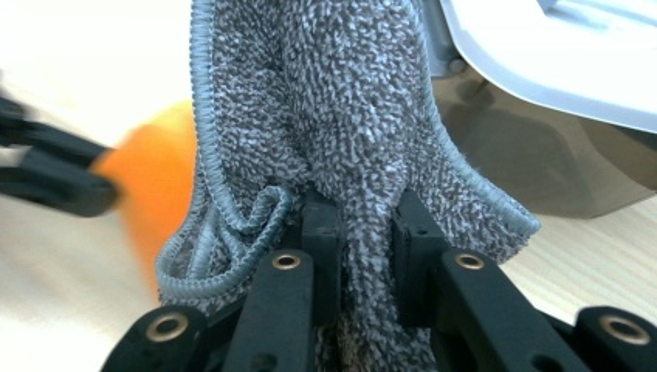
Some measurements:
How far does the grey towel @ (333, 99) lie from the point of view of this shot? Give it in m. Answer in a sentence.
The grey towel @ (333, 99) is at a depth of 0.085 m.
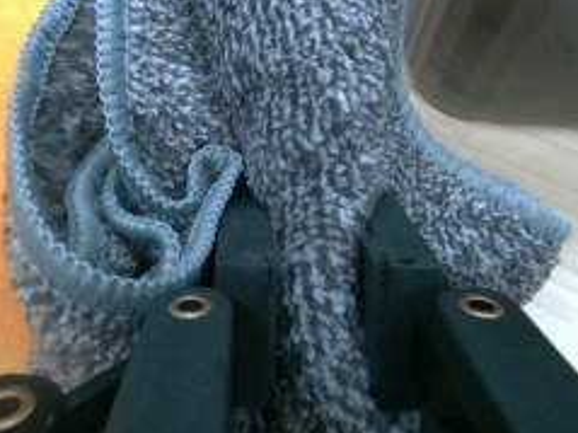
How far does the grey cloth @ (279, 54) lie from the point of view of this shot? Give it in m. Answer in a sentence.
The grey cloth @ (279, 54) is at a depth of 0.086 m.
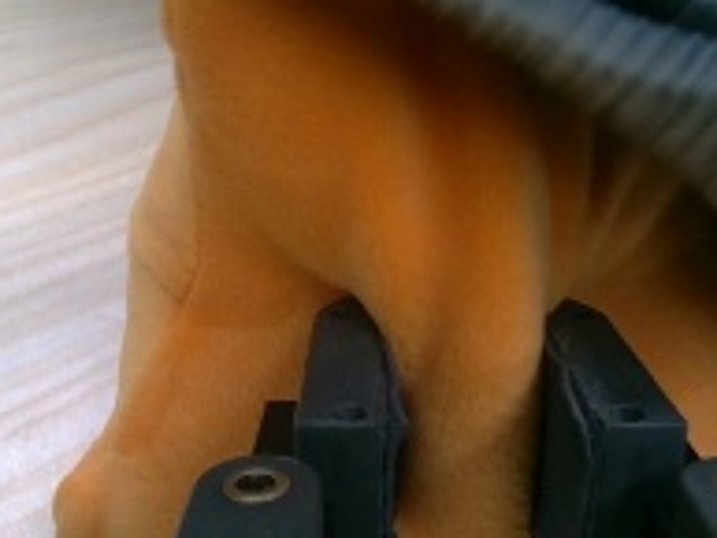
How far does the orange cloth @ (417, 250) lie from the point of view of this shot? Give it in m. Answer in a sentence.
The orange cloth @ (417, 250) is at a depth of 0.089 m.
